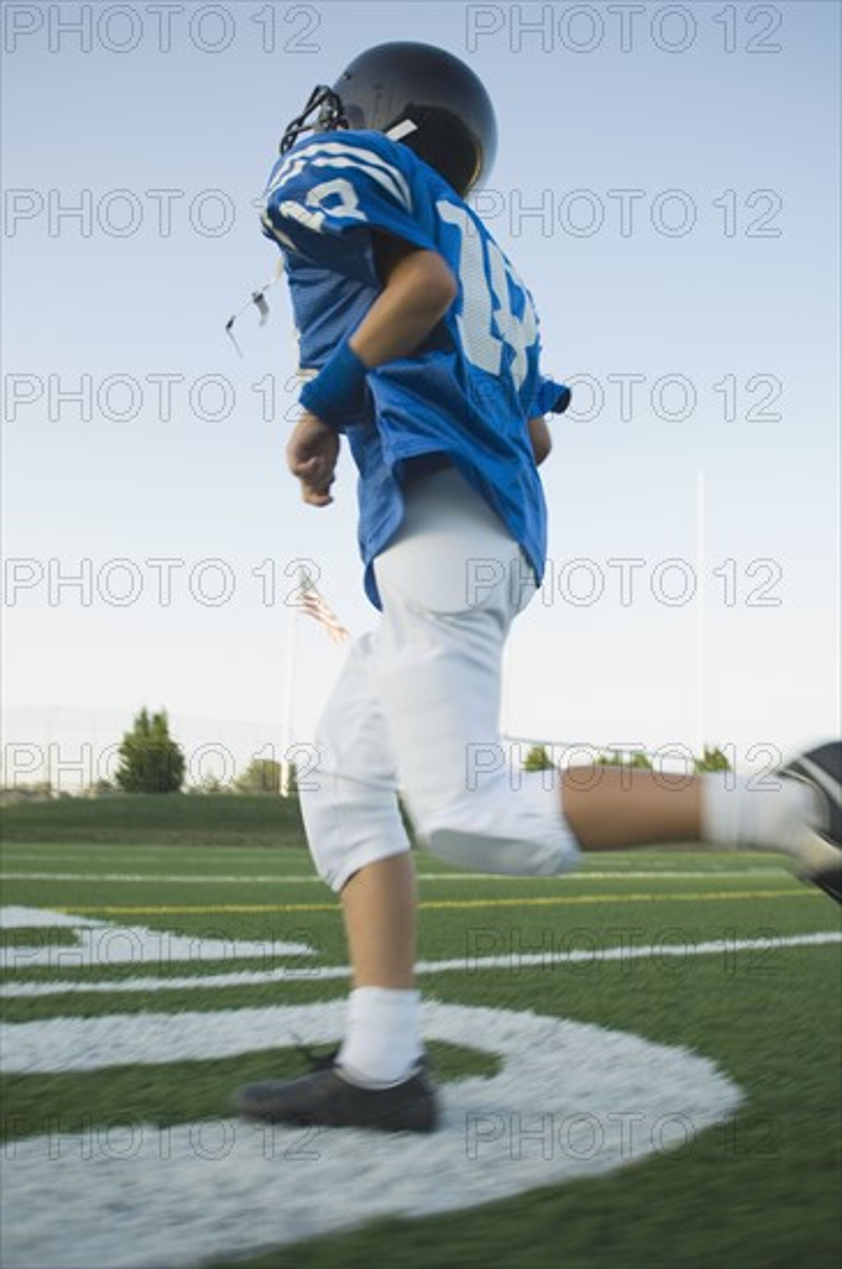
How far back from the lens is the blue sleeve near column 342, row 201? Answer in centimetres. I'd estimate 253.0 centimetres.
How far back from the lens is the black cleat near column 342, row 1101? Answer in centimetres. I'd estimate 253.6 centimetres.
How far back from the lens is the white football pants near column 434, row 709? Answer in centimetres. I'd estimate 245.4 centimetres.
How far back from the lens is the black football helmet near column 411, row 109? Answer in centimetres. I'd estimate 282.1 centimetres.
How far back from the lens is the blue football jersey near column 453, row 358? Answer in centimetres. I'd estimate 262.3 centimetres.
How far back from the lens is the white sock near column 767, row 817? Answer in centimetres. I'd estimate 235.4 centimetres.
